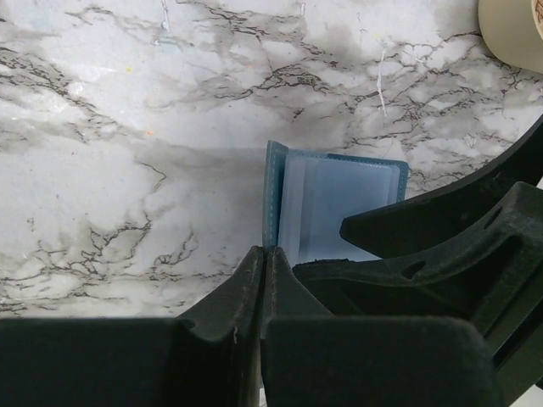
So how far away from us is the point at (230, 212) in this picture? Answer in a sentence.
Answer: The image puts the point at (230, 212) at a depth of 21.5cm.
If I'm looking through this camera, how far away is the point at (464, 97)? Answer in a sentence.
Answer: Seen from the camera, the point at (464, 97) lies at a depth of 24.6cm.
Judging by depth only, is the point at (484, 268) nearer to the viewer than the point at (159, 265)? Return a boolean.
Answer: True
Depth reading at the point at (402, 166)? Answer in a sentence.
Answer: The point at (402, 166) sits 23.8cm from the camera.
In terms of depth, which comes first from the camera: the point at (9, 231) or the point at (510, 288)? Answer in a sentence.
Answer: Of the point at (9, 231) and the point at (510, 288), the shallower in depth is the point at (510, 288).
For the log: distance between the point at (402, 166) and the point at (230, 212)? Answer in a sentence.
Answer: The point at (230, 212) lies at a distance from the point at (402, 166) of about 11.6cm.
